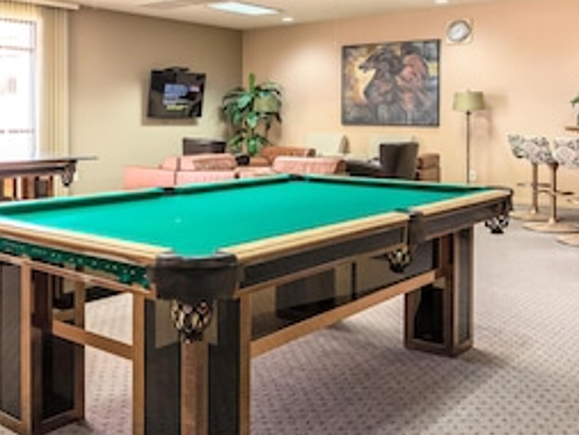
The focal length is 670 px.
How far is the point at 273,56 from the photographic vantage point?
38.3 feet

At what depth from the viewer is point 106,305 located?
13.6ft

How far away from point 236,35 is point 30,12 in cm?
443

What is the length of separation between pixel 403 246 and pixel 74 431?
1416 millimetres

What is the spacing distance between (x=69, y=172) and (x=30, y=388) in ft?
12.3

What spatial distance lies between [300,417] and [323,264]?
0.84 m

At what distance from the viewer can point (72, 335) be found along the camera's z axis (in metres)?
2.35

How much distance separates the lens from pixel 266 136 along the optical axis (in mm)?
11718

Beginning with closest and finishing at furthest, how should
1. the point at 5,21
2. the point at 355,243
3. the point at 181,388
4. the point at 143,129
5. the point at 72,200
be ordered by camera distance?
the point at 181,388, the point at 355,243, the point at 72,200, the point at 5,21, the point at 143,129

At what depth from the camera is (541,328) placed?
415 centimetres

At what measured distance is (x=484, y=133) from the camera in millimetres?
9917

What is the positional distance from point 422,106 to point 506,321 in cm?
652

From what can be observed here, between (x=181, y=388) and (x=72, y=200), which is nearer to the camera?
(x=181, y=388)

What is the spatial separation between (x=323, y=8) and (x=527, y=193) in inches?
148

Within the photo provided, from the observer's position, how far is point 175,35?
10.6m

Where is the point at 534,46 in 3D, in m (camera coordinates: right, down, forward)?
(3.12, -2.28, 9.37)

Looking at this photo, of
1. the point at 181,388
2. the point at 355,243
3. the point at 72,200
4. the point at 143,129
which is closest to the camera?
the point at 181,388

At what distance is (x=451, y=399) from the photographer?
3.06m

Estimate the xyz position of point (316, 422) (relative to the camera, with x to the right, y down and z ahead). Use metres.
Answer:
(0.08, 0.77, 2.76)

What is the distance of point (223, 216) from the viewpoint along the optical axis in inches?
108

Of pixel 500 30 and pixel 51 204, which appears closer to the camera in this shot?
pixel 51 204

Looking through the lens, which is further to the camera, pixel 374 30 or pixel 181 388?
pixel 374 30

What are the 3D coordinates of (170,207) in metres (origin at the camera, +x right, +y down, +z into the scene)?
(-0.54, -0.05, 2.99)
